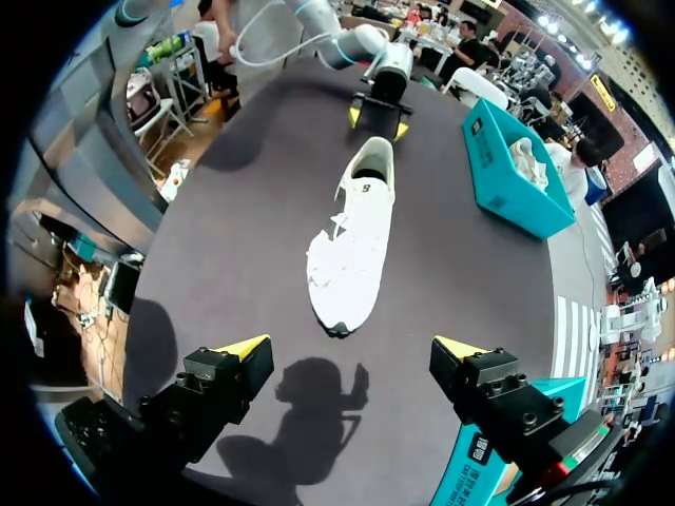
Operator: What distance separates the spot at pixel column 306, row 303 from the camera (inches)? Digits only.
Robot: 13
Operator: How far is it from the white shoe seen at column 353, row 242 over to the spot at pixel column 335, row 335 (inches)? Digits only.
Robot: 6
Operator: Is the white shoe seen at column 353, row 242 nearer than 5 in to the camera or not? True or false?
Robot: False
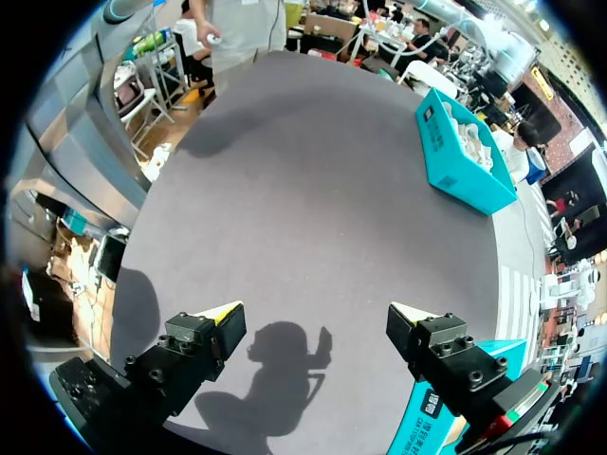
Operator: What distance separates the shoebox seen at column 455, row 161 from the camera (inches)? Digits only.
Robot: 14
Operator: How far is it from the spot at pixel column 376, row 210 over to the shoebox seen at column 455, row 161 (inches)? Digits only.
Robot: 9
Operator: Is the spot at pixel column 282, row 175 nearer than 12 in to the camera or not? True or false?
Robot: False
